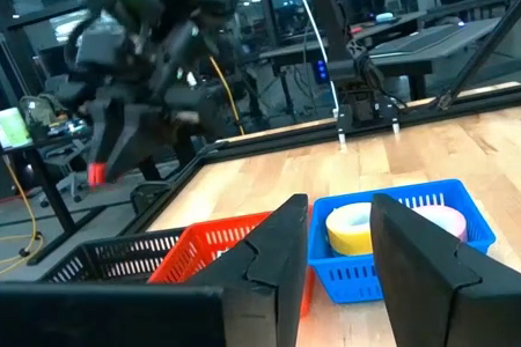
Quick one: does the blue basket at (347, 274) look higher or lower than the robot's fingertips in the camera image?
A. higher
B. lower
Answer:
B
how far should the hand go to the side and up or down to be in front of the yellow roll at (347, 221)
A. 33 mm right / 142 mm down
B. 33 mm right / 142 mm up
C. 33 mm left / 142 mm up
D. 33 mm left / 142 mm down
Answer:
A
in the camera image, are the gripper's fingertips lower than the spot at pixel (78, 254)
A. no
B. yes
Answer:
A
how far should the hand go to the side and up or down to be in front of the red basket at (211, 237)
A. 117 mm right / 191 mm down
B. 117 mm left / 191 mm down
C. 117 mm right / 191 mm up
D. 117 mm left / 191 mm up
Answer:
B
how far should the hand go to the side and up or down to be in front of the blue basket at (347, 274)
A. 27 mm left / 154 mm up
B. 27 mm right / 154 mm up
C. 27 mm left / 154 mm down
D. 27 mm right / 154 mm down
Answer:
D
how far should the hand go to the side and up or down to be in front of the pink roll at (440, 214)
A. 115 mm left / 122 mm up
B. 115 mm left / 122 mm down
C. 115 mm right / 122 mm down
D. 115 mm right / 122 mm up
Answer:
C
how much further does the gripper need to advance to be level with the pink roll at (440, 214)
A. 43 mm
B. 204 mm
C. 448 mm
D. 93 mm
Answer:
B
